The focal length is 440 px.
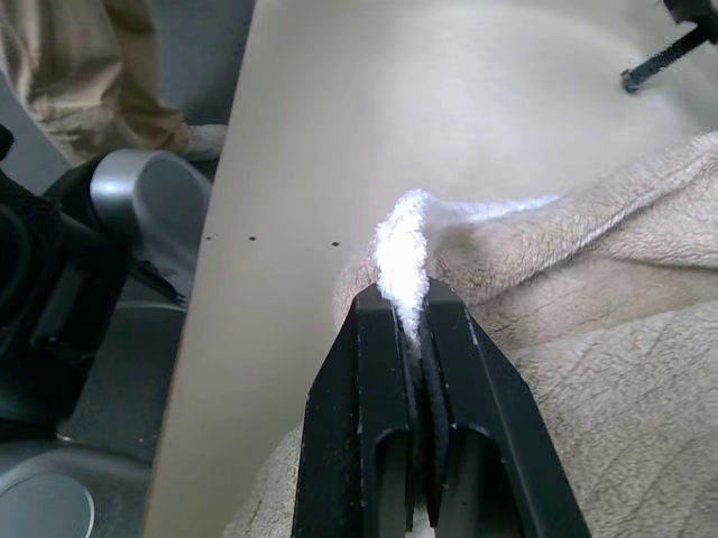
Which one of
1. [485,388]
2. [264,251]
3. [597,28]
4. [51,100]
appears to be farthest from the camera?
[51,100]

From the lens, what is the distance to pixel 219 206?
0.203 metres

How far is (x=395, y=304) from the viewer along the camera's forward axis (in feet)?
0.257

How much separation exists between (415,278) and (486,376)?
0.90 inches

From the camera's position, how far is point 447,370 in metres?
0.064

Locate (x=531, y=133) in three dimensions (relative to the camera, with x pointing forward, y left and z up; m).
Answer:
(0.223, -0.090, 0.068)

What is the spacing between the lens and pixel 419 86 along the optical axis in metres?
0.241

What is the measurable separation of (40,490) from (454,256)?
26.4 cm

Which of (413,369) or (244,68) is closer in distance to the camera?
(413,369)

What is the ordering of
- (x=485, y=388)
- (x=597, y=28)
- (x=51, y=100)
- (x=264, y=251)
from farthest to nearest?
(x=51, y=100)
(x=597, y=28)
(x=264, y=251)
(x=485, y=388)

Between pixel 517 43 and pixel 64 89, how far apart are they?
631 mm

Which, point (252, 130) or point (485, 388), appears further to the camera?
point (252, 130)

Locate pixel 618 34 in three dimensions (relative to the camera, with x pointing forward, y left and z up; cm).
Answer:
(25.9, -15.7, 13.9)

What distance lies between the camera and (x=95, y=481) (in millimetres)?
265

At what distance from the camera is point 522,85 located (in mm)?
241

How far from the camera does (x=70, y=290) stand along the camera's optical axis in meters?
0.267

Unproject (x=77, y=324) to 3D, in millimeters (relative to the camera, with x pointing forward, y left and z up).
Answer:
(270, 169, -34)

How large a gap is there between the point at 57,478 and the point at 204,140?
809 millimetres

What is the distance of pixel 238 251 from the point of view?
19.0 cm

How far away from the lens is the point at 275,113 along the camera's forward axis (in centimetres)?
23.3

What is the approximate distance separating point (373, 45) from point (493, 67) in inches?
2.77

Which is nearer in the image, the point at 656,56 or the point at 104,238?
the point at 656,56

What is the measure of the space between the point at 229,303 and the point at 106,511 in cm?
18.6
